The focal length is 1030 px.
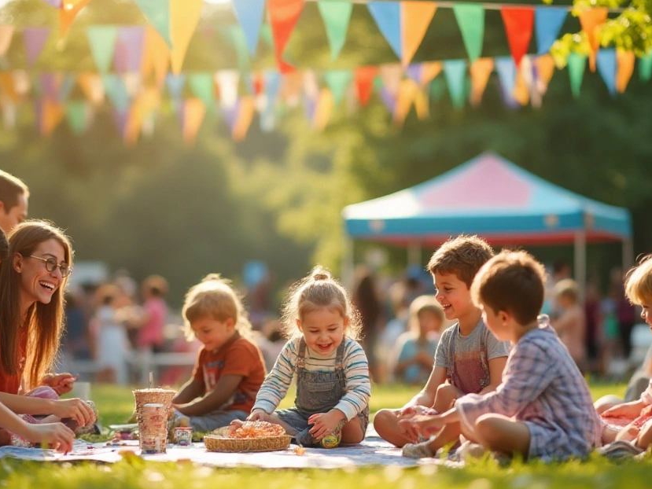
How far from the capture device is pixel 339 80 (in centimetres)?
1283

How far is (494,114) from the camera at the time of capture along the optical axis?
25122 mm

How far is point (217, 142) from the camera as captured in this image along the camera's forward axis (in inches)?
1912

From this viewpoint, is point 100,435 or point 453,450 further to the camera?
point 100,435

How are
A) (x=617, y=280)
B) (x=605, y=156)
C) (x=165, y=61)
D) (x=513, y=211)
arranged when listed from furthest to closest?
(x=605, y=156) → (x=617, y=280) → (x=513, y=211) → (x=165, y=61)

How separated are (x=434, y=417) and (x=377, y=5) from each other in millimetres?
5147

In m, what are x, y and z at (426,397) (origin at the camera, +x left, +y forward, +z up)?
(-0.50, 5.15, -0.77)

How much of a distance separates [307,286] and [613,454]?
1721 millimetres

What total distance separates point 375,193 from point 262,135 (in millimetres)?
48945

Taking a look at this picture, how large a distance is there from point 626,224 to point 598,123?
26.5 feet

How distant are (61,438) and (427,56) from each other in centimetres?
2134

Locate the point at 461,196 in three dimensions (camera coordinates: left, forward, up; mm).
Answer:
(-1947, 14861, 685)

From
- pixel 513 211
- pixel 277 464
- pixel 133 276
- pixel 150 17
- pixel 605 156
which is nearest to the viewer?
pixel 277 464

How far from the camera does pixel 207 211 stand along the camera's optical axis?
46.3 m

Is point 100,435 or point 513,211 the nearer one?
point 100,435

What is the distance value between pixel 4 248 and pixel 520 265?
88.4 inches

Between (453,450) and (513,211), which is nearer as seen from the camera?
(453,450)

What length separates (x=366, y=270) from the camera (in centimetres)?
1467

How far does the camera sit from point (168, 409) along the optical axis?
4.60 metres

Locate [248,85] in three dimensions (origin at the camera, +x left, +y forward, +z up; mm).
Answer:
(1013, 13377, 2070)

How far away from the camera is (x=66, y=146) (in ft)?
121

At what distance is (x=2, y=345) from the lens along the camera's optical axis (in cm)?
496

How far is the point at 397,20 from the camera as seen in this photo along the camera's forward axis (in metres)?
8.60
